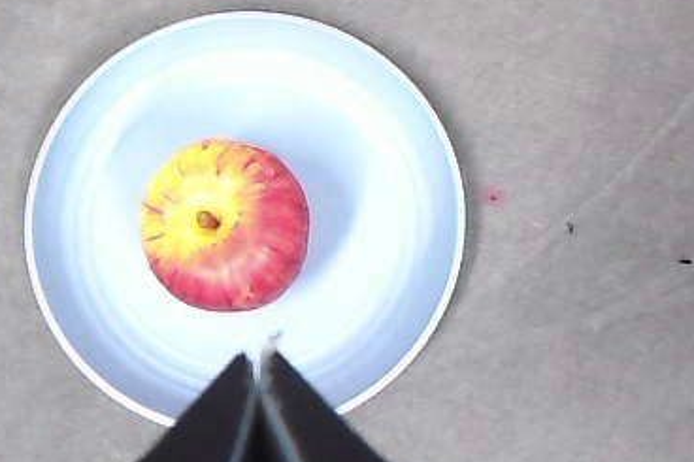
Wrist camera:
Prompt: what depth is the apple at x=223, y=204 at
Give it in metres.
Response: The camera is 0.344 metres from the apple at x=223, y=204.

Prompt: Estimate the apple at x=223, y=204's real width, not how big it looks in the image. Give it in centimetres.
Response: 6.9 centimetres wide.

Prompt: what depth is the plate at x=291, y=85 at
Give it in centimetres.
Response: Depth: 42.5 centimetres.

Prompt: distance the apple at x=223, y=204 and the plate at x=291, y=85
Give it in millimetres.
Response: Straight line: 106 millimetres.

